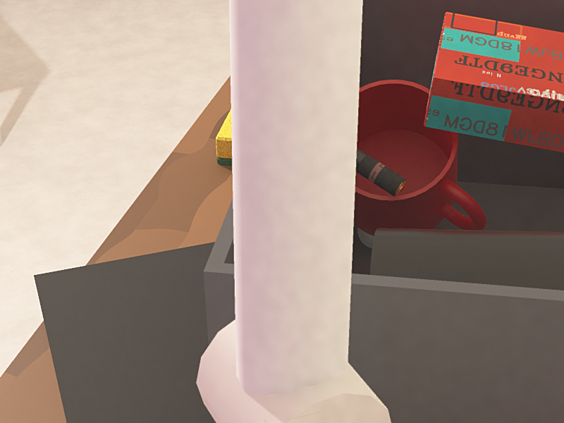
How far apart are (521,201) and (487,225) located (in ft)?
0.157

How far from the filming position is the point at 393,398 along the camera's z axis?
620 mm

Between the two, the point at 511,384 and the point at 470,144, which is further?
the point at 470,144

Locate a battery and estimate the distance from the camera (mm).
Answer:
[378, 173], 805 mm

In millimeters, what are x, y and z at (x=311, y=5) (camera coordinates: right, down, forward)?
(10, -70, 404)

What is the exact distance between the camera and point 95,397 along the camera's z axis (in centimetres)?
77.6

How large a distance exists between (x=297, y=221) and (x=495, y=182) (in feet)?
1.859

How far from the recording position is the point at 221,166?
1032 mm

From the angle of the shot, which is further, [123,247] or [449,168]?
[123,247]

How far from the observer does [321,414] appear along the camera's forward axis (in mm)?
486

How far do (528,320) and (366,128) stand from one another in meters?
0.345

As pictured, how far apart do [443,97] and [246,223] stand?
0.354 m

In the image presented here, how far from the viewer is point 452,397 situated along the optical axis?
0.612 m

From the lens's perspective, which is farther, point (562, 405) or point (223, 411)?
point (562, 405)

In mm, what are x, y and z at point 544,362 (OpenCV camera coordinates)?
(130, 75, 590)

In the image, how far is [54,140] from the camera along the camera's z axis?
8.890 feet

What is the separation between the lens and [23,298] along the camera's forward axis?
2192mm

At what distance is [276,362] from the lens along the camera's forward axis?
485mm
